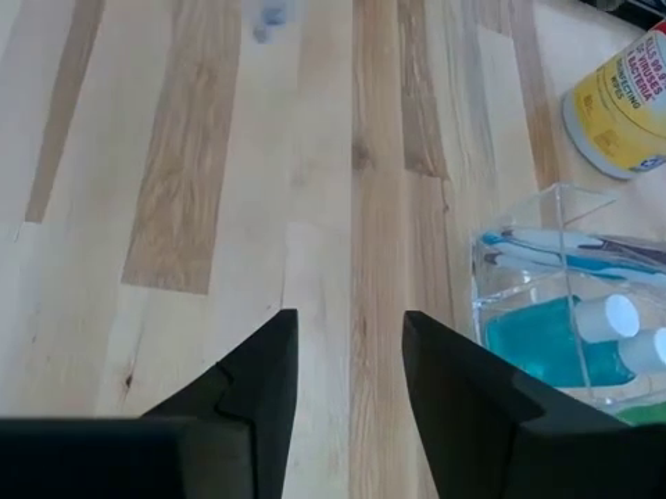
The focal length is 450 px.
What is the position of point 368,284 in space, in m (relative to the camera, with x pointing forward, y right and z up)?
(0.293, 0.022, -0.023)

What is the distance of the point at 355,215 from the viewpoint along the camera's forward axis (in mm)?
307

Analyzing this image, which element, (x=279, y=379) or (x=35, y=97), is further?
(x=35, y=97)

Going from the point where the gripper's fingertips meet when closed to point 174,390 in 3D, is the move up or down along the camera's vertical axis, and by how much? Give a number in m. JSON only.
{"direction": "down", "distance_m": 0.053}

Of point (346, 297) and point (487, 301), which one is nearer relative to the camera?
point (346, 297)

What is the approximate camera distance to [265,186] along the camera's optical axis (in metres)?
0.29

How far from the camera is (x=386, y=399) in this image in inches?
10.64

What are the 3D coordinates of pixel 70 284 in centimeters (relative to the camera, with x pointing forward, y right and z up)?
(22.1, -13.4, -1.8)

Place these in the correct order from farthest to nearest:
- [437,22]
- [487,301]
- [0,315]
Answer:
1. [437,22]
2. [487,301]
3. [0,315]

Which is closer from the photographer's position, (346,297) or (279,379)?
(279,379)

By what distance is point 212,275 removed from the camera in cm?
25.3

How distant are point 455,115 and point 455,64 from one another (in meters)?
0.06

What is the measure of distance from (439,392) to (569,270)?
20.9cm

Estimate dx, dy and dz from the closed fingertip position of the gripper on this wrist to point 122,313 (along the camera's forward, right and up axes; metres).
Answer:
(0.118, -0.113, -0.015)

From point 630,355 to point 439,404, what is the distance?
0.681 feet

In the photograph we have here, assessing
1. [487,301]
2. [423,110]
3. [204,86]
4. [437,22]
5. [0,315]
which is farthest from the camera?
[437,22]

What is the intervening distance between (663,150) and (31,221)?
1.544 ft

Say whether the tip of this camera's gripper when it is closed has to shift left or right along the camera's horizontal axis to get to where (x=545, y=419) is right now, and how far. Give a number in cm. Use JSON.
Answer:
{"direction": "right", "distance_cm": 2.3}

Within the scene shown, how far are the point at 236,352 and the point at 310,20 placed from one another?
0.34 m

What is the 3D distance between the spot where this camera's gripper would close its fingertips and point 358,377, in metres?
0.17

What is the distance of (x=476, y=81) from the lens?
41.0cm

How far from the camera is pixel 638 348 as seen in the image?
0.24 metres

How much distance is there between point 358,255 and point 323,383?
0.279ft

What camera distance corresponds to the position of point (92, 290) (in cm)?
22.5

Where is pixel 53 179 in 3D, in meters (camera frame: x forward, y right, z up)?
(0.235, -0.152, 0.038)

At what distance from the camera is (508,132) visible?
40.3cm

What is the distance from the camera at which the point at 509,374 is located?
73 mm
